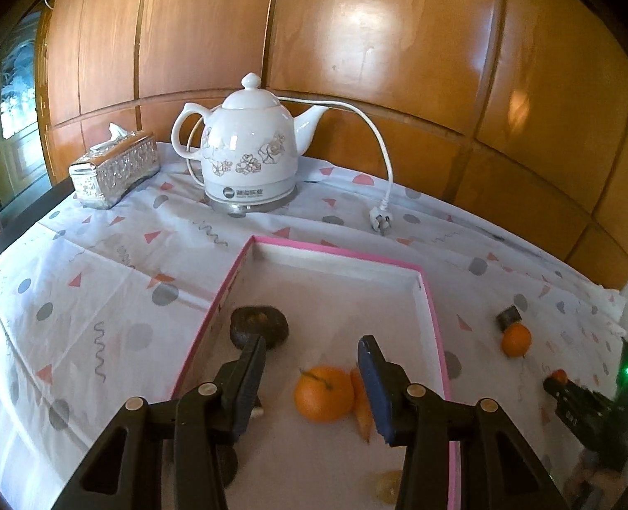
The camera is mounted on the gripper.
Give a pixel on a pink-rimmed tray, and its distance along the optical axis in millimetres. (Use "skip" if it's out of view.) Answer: column 337, row 256, 262 mm
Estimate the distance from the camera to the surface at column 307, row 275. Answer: 263 mm
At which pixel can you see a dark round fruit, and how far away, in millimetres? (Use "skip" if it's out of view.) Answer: column 259, row 325, 178 mm
